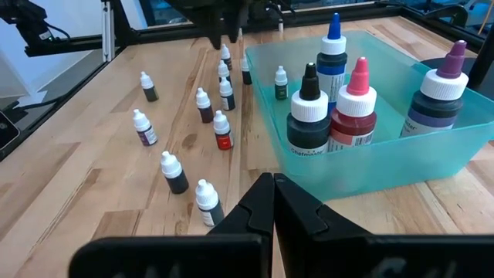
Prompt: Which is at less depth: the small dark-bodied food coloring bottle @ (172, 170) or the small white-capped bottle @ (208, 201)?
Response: small white-capped bottle

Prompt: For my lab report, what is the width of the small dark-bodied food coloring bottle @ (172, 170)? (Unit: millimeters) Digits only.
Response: 17

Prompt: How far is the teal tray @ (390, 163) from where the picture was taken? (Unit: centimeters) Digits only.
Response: 20.4

